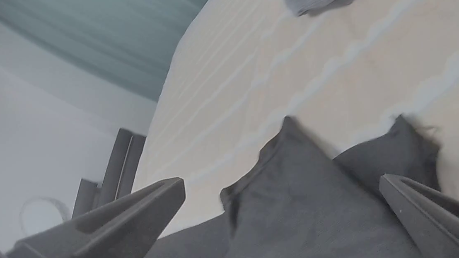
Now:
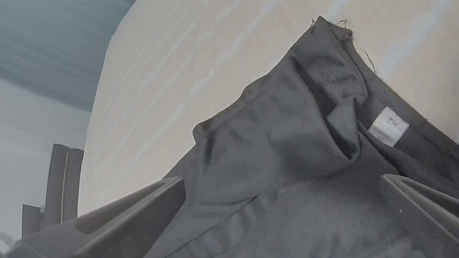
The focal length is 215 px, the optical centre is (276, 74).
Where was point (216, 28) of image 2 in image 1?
[272, 74]
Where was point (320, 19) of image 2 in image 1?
[401, 119]
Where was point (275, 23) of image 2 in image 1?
[339, 94]
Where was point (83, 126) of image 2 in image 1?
[149, 116]
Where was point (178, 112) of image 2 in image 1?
[226, 159]
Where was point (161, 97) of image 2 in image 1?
[212, 132]
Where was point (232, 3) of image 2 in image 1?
[291, 46]
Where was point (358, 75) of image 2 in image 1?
hidden
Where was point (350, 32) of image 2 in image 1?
[435, 147]
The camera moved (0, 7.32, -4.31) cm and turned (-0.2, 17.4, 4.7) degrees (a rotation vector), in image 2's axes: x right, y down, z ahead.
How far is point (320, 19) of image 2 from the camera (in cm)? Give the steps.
Same point in image 1: (401, 119)
Lens distortion: too large to triangulate
Depth ≈ 19.0 cm
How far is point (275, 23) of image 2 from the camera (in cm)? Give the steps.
Same point in image 1: (339, 94)
Lens distortion: small
Corrected for the turn = (339, 94) rotated by (0.2, -17.4, -4.7) degrees = (273, 90)
Shift in y = 90 − 23 = 67 px
Pixels from centre = 90 − 74 = 16 px
Depth = (focal length × move down − pixels from centre × move ahead) ÷ shift = (215 × 7.32 − 16 × (-4.31)) ÷ 67 = (1573.8 − (-68.96)) ÷ 67 = 1642.76 ÷ 67 = 24.5 cm
